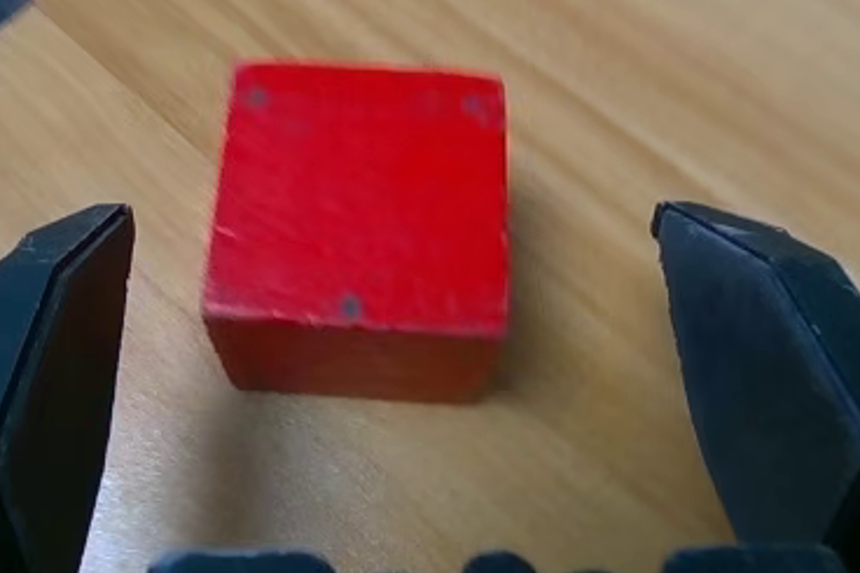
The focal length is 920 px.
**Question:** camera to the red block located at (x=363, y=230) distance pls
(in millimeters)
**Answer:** Maybe 118 mm.

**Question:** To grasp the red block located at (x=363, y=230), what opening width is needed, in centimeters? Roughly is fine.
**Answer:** I'd say 4 cm.

